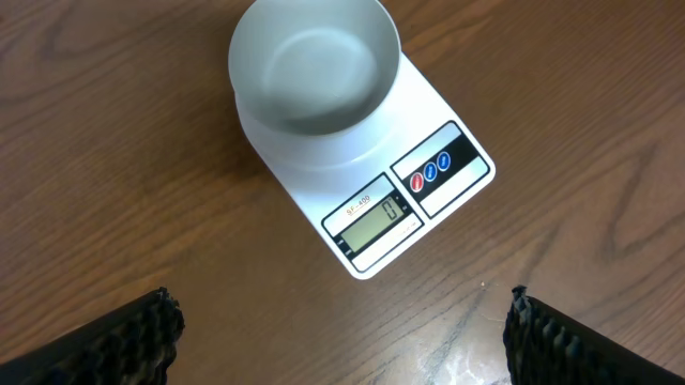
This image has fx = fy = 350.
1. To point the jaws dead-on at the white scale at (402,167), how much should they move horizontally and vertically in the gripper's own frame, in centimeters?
Right by 4.8 centimeters, then down by 3.5 centimeters.
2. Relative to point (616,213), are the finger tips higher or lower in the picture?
Lower.
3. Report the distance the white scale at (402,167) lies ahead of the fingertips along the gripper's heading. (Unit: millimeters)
Around 197 millimeters.
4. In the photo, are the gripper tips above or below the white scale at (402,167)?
Below.
